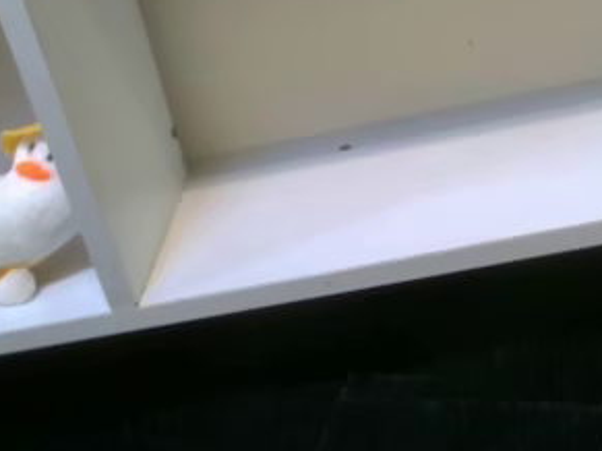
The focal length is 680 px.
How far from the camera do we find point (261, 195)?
41.4cm

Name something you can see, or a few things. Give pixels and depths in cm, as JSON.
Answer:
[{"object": "divider wall", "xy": [69, 79], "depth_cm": 29.2}]

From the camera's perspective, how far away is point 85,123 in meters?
0.301

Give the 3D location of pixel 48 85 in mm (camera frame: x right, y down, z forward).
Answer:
(-101, -56, 275)

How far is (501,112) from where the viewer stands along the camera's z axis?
1.486 feet

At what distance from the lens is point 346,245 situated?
1.093 ft

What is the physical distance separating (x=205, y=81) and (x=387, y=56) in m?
0.125

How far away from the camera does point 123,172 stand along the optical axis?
0.338 metres

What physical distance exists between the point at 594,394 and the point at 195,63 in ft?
1.045

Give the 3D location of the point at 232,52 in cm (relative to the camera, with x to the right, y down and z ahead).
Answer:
(-4.6, -11.5, 45.9)

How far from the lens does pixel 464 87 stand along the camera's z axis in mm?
475

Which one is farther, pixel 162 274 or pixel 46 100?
pixel 162 274

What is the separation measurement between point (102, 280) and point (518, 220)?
0.197 metres

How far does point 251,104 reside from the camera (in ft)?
1.558

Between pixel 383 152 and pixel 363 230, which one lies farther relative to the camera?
pixel 383 152

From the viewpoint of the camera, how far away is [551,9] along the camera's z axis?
1.492 feet

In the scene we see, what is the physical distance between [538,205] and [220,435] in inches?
7.98

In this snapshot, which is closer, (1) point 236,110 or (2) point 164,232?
(2) point 164,232
